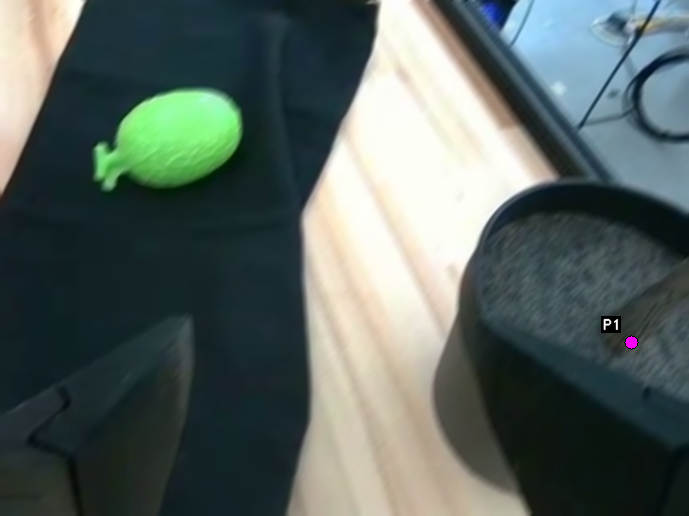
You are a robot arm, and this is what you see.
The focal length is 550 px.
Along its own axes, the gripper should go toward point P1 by eleven centimetres to the right and four centimetres down.
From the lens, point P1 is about nineteen centimetres away.
